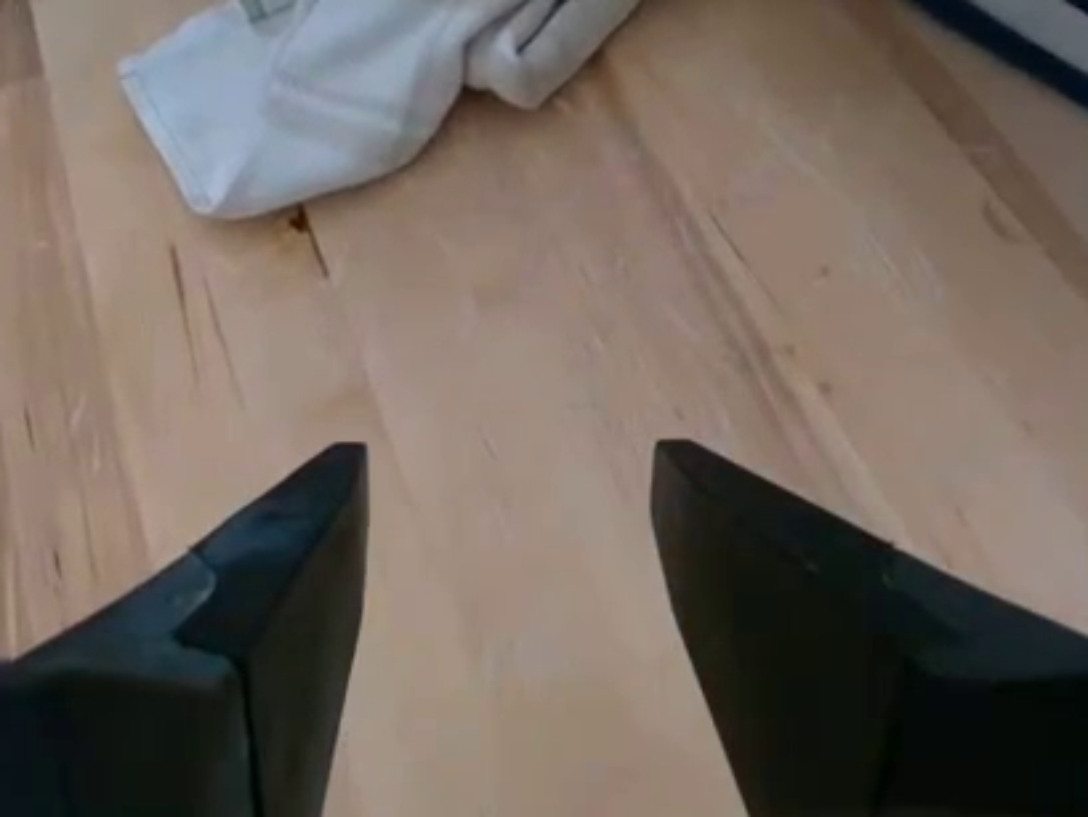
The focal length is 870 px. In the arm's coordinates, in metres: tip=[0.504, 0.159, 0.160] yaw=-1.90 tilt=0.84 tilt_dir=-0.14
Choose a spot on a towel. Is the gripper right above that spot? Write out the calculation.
Towel: pixel (413, 1)
Going straight down, the gripper lands at: (584, 645)
Error right in the image ≈ -0.043 m
Error up in the image ≈ 0.218 m
Image right, in the arm's axes = (cos(yaw), sin(yaw)) = (cos(-1.90), sin(-1.90)) = (-0.323, -0.946)
Image up, in the arm's axes = (-sin(yaw), cos(yaw)) = (0.946, -0.323)
Move = error right × image right + error up × image up = -0.043 × (-0.323, -0.946) + 0.218 × (0.946, -0.323) = (0.220, -0.030) m
Goal = tip + move = (0.504, 0.159) + (0.220, -0.030) = (0.724, 0.129) m
Length of the move = √(0.220² + (-0.030)²) = 0.222 m
Lined up (within 0.02 m)? 0.222 ≥ 0.02, so no
